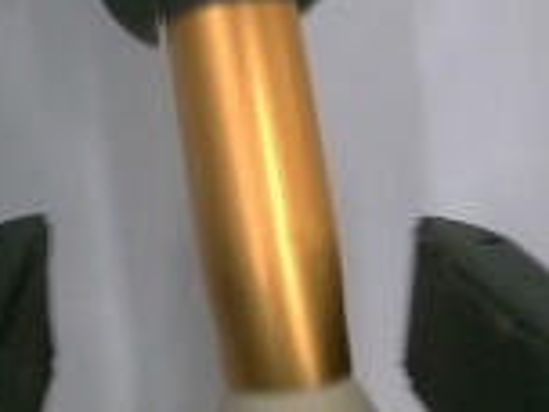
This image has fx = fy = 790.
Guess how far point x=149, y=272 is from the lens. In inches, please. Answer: about 5.5 inches
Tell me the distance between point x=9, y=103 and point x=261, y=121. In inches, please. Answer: about 2.6 inches
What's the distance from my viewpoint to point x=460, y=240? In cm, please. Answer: about 9.3 centimeters
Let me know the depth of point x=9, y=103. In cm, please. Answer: about 13.8 centimeters
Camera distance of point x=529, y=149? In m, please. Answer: about 0.151 meters
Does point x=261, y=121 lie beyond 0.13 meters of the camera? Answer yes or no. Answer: no
